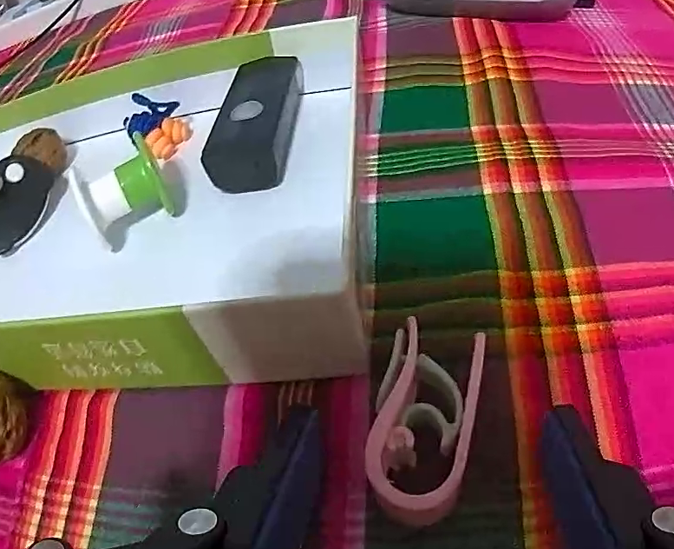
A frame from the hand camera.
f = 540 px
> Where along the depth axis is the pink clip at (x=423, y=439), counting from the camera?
12.5 centimetres
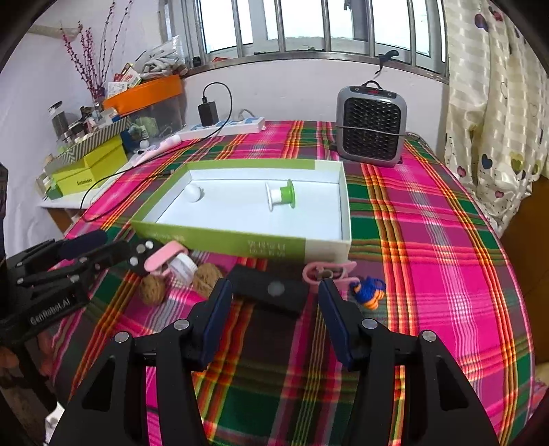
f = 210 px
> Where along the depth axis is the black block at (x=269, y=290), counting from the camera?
15.3 centimetres
